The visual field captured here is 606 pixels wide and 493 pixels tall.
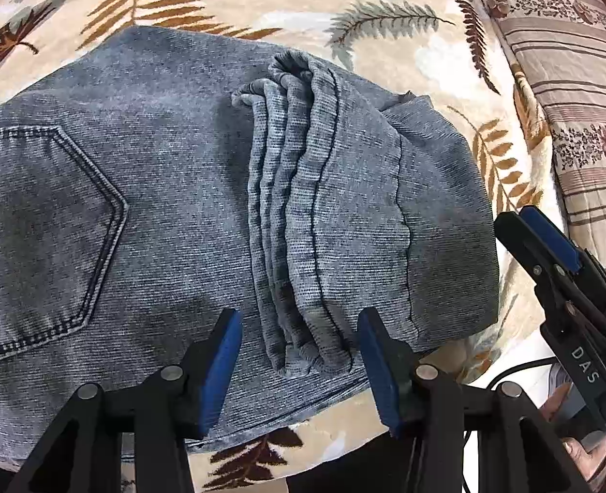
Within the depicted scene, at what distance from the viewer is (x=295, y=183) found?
132 mm

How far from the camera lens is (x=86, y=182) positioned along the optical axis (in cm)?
10.9

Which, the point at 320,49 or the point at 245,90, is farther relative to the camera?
the point at 320,49

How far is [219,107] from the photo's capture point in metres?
0.14

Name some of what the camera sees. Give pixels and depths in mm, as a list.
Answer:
- pants (178,192): 131 mm

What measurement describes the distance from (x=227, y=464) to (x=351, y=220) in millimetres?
163

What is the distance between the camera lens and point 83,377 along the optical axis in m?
0.10

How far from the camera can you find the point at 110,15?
0.483 ft

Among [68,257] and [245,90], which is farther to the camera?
[245,90]

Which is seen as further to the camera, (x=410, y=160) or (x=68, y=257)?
(x=410, y=160)

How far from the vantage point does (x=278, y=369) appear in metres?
0.14

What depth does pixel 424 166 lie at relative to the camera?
0.17 meters

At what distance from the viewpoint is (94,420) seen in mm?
52

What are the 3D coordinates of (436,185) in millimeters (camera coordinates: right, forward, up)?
(84, 171, 38)

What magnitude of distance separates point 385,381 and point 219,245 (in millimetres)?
95

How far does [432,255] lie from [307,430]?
0.13 meters

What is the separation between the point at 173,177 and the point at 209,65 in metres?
0.07

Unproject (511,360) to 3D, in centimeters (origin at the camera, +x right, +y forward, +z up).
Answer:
(24.1, 26.3, -13.2)
